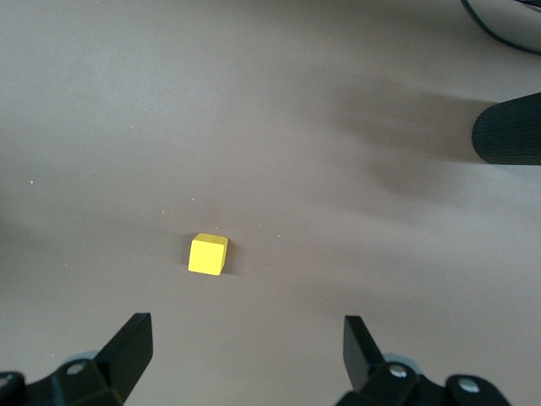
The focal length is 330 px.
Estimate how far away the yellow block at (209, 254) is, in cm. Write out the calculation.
True size ≈ 5.6 cm
Endpoints: (189, 251), (226, 257)
Size in the image = √((226 - 189)² + (257 - 251)²) = 37 px
Depth = focal length × true size / size in the image = 330 × 5.6 / 37 = 49.9 cm
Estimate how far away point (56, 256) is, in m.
0.55
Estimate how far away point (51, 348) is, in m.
0.58
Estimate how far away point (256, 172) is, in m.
0.53
